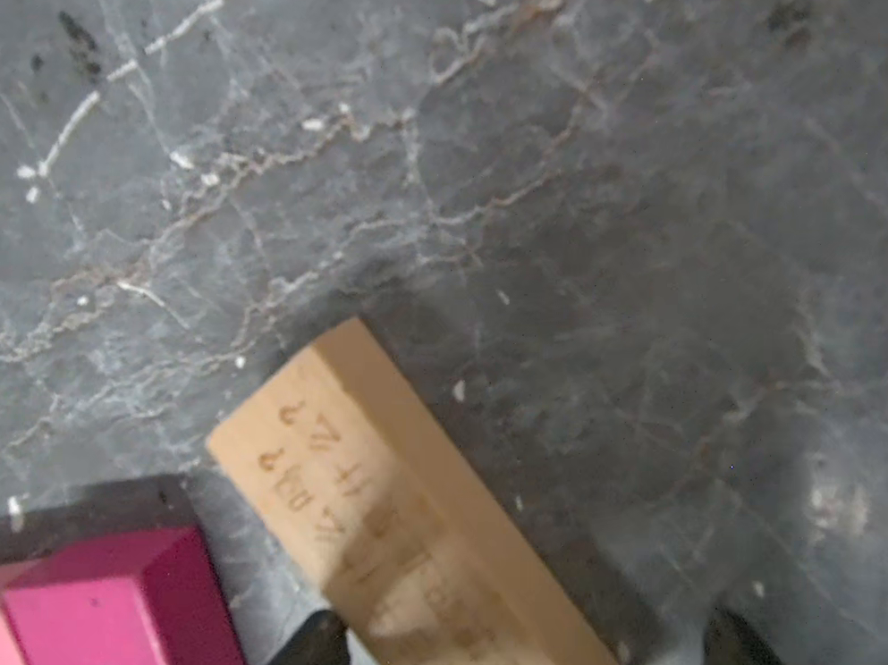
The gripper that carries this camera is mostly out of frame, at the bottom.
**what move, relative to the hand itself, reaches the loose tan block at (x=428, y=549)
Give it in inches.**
Looks like 0.6 inches to the left, 0.8 inches up and 0.0 inches back.

